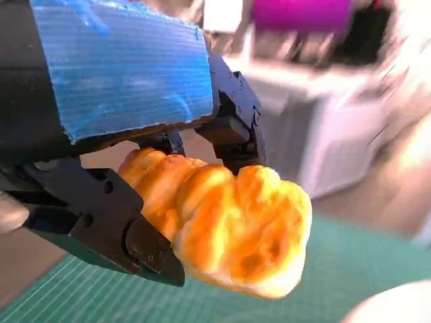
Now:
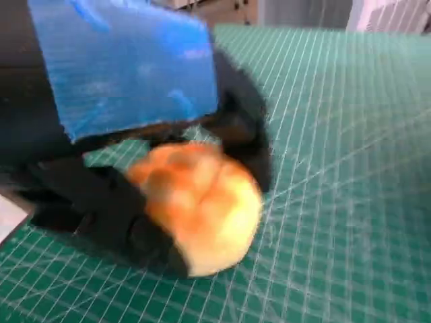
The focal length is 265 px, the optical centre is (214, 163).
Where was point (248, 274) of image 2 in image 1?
out of view
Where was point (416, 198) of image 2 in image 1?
out of view
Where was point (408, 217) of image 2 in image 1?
out of view
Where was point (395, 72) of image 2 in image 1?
[304, 284]
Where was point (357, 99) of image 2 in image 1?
out of view
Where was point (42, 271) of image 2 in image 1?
out of view
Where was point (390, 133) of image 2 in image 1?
out of view
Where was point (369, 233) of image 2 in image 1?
out of view
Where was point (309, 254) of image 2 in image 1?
out of view
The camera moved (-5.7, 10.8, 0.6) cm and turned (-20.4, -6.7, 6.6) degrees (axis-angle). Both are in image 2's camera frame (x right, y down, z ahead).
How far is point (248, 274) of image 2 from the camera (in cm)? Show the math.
Match in image 1: out of view, so can't triangulate
Estimated depth: about 14.2 cm
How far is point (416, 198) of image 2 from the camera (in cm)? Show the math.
Match in image 1: out of view, so can't triangulate
Estimated depth: about 16.6 cm
